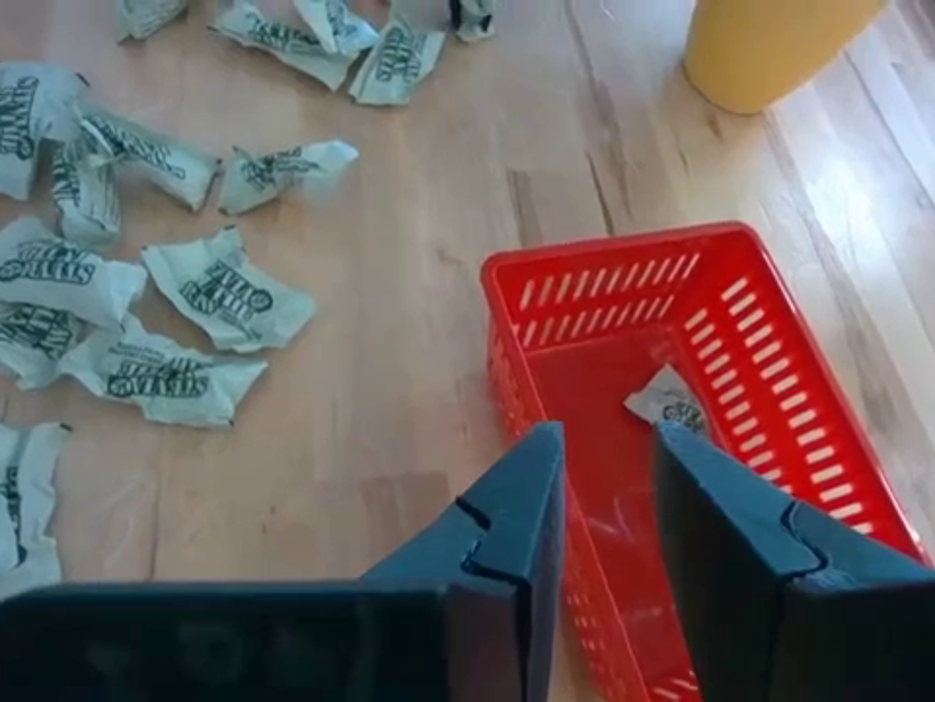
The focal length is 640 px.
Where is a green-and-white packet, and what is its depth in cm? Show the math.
Location: (186, 387)
Opposite edges: (145, 416), (171, 340)
Apparent size = sqrt((171 - 145)**2 + (416 - 340)**2) = 80 px
Real size ~ 2.4 cm
Depth = focal length * real size / apparent size = 640 * 2.4 / 80 = 19.2 cm
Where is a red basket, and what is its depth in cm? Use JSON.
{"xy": [624, 305], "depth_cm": 24.7}
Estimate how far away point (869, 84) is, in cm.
42.7
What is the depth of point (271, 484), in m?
0.200
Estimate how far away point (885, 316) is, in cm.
33.1
